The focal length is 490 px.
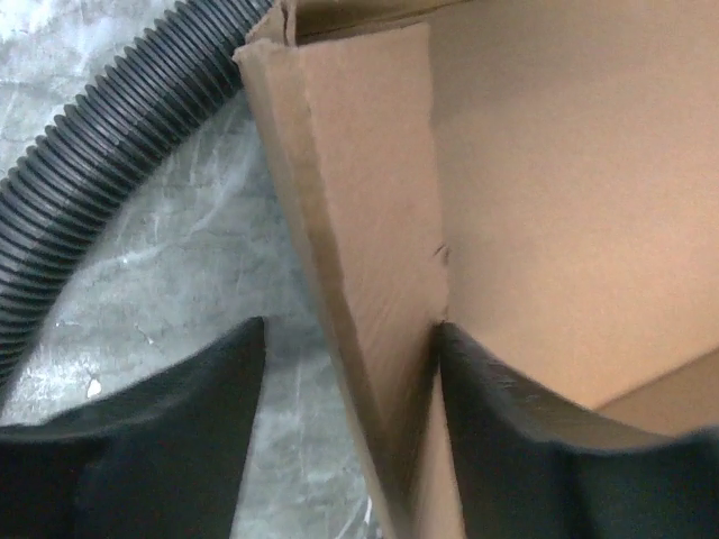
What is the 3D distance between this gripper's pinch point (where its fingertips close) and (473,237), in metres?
0.054

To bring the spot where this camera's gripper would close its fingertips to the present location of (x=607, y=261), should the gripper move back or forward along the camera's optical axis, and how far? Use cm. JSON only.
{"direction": "forward", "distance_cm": 4.1}

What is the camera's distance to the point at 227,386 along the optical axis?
108 mm

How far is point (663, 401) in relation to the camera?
8.33 inches

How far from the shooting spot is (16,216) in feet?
0.386

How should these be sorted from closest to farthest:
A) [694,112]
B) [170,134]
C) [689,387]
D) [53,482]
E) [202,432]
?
1. [53,482]
2. [202,432]
3. [170,134]
4. [694,112]
5. [689,387]

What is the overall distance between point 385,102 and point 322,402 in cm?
11.0

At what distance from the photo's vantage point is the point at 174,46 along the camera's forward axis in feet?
0.394

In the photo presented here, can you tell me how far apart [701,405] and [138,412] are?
0.228m

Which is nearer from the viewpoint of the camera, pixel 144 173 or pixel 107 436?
pixel 107 436

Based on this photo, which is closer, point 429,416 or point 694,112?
point 429,416

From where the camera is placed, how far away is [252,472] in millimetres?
176

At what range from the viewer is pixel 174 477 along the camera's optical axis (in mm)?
80

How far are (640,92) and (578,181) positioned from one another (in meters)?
0.038

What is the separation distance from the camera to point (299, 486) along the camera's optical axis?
0.184m

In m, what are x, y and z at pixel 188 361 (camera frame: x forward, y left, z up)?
(0.107, 0.037, -0.020)

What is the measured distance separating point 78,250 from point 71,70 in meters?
0.048

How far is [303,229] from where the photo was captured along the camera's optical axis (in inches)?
3.75

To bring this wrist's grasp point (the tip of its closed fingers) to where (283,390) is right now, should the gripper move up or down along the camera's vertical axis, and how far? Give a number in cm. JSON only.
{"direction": "down", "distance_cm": 2.4}

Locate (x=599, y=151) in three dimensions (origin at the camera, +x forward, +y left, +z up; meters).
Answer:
(0.173, -0.087, 0.043)

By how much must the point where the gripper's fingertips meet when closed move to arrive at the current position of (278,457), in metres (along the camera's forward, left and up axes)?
(0.029, 0.028, -0.051)

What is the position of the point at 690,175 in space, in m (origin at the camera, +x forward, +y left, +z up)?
(0.190, -0.133, 0.038)

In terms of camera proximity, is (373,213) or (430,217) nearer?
(373,213)

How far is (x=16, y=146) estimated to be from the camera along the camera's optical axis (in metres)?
0.131

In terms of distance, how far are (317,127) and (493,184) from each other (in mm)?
92

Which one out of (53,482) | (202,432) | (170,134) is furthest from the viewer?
(170,134)

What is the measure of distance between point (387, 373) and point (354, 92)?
6.4 centimetres
